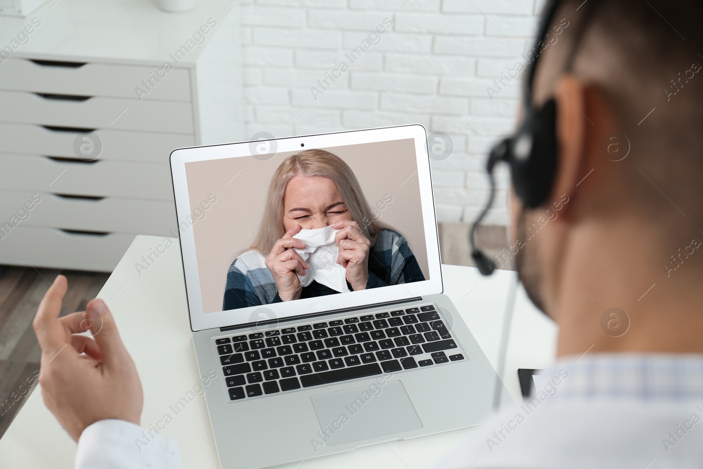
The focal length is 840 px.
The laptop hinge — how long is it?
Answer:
25.2 cm
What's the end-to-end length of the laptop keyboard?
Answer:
27.4 cm
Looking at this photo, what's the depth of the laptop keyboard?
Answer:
99.2 cm
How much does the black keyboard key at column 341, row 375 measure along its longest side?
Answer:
9.3 cm
